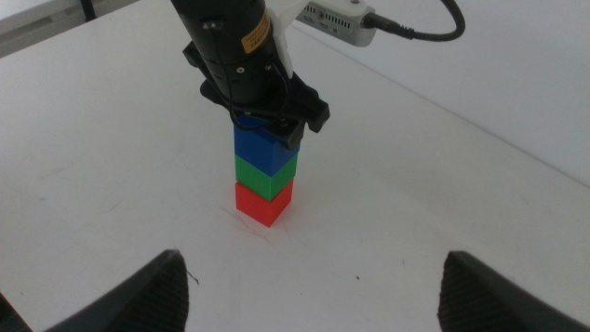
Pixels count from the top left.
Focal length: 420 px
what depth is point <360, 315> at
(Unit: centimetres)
46.4 cm.

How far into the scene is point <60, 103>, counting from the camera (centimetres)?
62.5 cm.

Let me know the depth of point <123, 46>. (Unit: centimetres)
72.2 cm.

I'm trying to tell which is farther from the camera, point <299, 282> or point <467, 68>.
Point <467, 68>.

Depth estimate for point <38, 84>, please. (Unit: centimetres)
64.7 cm.

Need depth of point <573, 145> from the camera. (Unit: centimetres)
59.9 cm.

